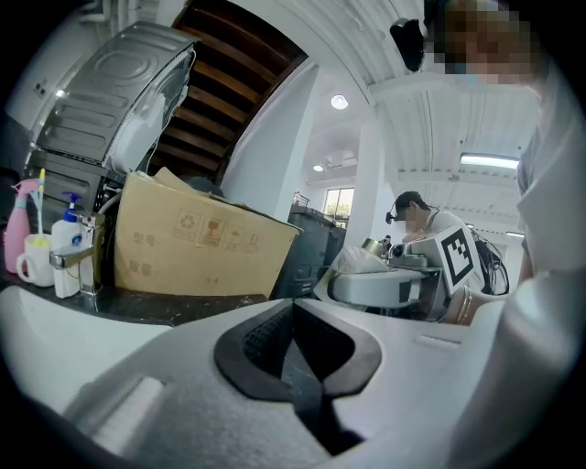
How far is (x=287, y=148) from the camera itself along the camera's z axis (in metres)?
0.808

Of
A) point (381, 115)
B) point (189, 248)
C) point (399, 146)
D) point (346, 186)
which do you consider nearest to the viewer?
point (189, 248)

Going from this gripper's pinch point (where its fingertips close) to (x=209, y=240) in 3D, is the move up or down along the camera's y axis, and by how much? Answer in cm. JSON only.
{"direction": "up", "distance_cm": 3.1}

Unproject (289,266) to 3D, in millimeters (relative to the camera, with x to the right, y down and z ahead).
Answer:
(-21, 255, 1001)

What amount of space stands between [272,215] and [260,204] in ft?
0.635

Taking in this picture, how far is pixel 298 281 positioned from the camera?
1036 millimetres

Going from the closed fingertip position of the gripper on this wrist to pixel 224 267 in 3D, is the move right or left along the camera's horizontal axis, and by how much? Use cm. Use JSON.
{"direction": "left", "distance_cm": 20.3}

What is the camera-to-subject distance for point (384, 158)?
1301mm

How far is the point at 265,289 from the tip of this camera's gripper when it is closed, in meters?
0.436

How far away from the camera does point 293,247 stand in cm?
102.6

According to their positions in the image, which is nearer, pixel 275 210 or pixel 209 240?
pixel 209 240

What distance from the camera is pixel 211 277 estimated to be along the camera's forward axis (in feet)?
1.149

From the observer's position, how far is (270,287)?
0.510 meters

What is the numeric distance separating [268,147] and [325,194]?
11.967ft

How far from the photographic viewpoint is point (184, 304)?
273mm

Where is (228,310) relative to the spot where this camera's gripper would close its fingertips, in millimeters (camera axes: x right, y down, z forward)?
(-181, 159, 214)

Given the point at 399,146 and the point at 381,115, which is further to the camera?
the point at 399,146

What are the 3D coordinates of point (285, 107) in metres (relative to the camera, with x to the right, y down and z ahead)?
(-0.070, -1.176, 1.044)

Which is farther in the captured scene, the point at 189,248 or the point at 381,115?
the point at 381,115

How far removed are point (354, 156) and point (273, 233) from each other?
3.792m

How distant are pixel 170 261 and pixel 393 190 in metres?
3.932

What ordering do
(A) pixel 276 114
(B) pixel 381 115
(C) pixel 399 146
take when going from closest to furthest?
(A) pixel 276 114 < (B) pixel 381 115 < (C) pixel 399 146

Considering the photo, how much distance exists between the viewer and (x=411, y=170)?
86.89 inches

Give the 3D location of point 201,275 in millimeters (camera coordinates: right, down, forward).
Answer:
(-249, 120, 331)

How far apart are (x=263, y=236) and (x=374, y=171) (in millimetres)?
1380

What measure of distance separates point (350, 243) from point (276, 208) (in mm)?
880

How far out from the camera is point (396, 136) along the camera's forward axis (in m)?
1.607
